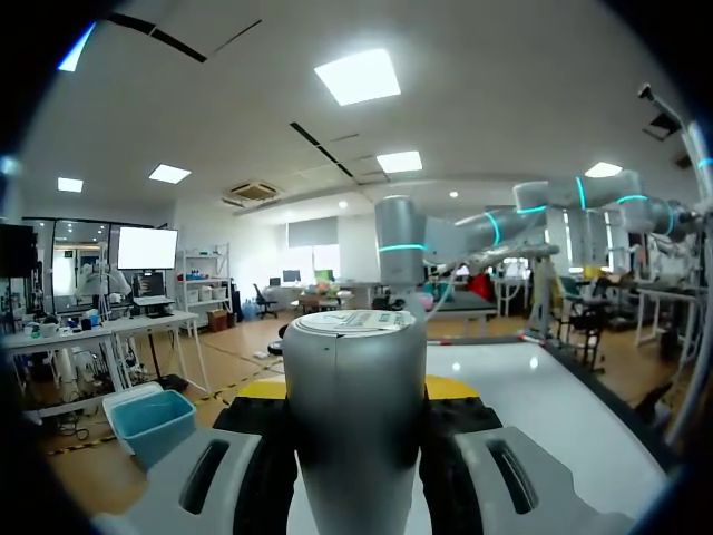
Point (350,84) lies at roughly 58.3 inches from the camera.
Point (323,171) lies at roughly 135.2 inches from the camera.
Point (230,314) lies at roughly 160.2 inches from the camera.
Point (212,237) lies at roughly 170.5 inches from the camera.
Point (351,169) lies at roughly 137.0 inches from the camera.
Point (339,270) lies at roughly 214.0 inches from the camera.
